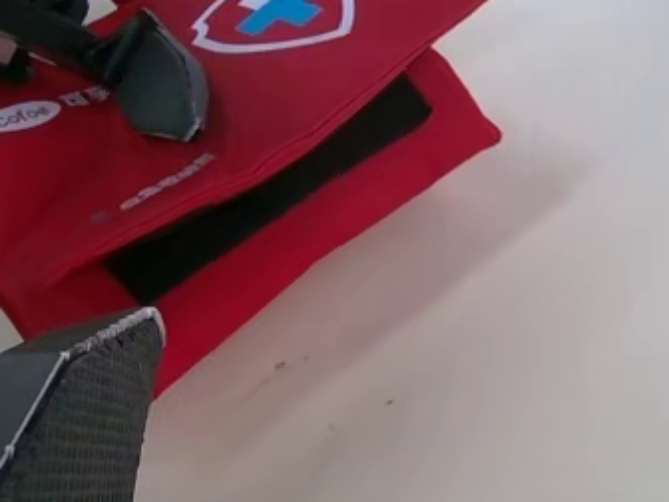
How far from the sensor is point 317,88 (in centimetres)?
24.1

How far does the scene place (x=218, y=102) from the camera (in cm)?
24.7

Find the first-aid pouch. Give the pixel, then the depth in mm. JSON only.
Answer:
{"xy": [303, 94], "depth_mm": 241}

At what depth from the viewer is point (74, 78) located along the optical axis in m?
0.275

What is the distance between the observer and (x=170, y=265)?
0.236 metres

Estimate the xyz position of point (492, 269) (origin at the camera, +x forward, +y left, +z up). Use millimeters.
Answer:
(277, -56, -7)

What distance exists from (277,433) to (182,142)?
0.093 meters

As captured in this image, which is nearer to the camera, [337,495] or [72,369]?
[72,369]

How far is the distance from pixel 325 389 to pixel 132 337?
15.4 centimetres

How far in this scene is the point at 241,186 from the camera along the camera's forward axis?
0.713ft

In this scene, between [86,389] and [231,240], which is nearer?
[86,389]

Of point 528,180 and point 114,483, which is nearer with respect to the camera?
point 114,483

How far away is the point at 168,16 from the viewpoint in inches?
11.08

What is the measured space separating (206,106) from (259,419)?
0.098 m

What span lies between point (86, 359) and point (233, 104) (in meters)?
0.175

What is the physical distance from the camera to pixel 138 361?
0.095 m

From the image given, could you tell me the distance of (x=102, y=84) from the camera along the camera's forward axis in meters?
0.271

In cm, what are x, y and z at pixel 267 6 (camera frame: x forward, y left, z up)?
(27.3, 2.3, 8.4)
